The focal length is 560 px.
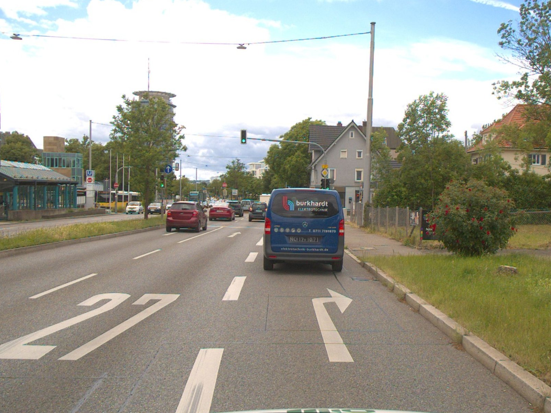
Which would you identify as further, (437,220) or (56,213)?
(56,213)

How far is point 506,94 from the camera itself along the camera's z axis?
129 ft

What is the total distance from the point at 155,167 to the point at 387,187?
13.4 m

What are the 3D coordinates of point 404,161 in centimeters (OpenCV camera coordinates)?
(781, -261, 3342)

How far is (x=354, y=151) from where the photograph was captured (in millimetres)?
74477

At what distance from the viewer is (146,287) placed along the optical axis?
10271 millimetres

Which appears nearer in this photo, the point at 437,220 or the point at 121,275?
the point at 121,275

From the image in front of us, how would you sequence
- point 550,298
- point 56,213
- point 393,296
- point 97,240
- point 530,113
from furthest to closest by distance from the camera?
point 56,213 → point 530,113 → point 97,240 → point 393,296 → point 550,298

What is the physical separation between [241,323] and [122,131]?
90.7 ft

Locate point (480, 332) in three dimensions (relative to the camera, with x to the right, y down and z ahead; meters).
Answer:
(2.30, 1.35, 6.14)

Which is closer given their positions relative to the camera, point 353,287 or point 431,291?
point 431,291

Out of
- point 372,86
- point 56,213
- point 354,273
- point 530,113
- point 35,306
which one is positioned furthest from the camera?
point 56,213

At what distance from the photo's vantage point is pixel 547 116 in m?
39.2

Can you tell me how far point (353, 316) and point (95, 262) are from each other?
8281mm

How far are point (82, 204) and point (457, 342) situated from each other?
2430 inches

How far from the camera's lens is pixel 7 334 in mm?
6536

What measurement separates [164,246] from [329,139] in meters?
61.0

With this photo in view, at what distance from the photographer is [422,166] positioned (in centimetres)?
3269

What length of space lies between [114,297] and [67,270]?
3808mm

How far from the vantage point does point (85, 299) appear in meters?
8.89

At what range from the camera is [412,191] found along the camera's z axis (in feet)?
105

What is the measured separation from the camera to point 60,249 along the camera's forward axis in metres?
16.9

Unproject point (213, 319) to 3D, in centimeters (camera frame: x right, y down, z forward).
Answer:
(-82, 144, 747)
